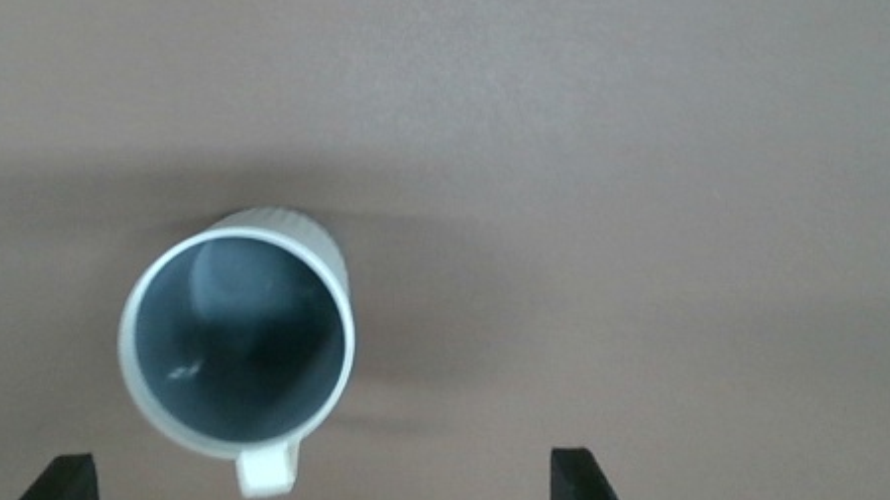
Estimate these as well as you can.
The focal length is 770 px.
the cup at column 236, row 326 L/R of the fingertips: left
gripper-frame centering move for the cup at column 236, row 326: left by 53mm and down by 30mm
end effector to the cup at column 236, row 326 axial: 198mm
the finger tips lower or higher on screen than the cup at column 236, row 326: lower
